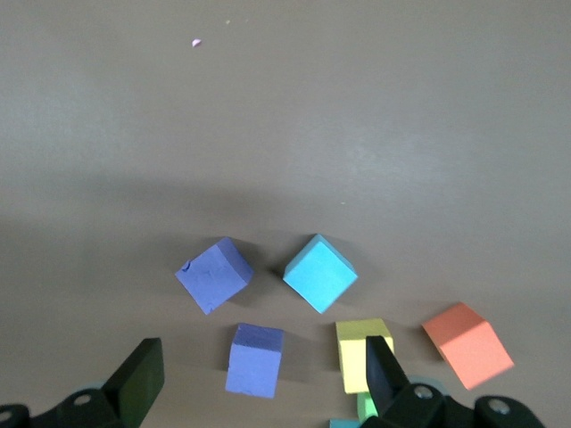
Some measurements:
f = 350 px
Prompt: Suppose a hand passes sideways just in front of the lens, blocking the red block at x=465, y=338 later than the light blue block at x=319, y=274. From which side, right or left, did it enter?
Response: Left.

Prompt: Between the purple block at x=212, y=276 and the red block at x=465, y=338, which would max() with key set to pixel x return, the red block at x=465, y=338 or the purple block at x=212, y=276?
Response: The red block.

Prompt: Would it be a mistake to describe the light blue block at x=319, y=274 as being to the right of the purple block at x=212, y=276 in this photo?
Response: No.

